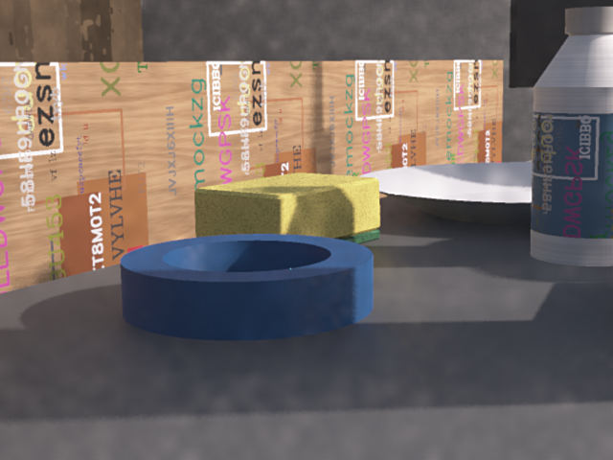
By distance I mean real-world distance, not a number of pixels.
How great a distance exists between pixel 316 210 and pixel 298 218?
0.057 ft

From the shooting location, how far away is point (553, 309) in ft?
1.428

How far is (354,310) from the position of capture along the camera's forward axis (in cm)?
41.6

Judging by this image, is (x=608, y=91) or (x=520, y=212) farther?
(x=520, y=212)

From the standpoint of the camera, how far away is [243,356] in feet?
1.214

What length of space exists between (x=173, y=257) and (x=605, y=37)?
256 mm

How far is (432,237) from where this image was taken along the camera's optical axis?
2.041ft

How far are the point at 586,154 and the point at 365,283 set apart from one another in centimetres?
16.6

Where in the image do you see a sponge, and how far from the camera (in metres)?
[291, 207], 0.542 metres

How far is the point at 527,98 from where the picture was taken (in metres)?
3.649

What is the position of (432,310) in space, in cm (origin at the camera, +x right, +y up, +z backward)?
(5.6, -3.6, -43.5)

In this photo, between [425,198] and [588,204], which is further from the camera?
[425,198]

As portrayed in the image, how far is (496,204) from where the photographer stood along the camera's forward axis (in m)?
0.619

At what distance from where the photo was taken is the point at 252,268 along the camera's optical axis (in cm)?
48.3

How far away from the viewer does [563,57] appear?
52.8 cm

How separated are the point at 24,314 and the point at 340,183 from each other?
21.7cm

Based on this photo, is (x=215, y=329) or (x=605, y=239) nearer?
(x=215, y=329)

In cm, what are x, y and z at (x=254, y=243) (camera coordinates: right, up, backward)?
(-2.5, -0.7, -48.1)
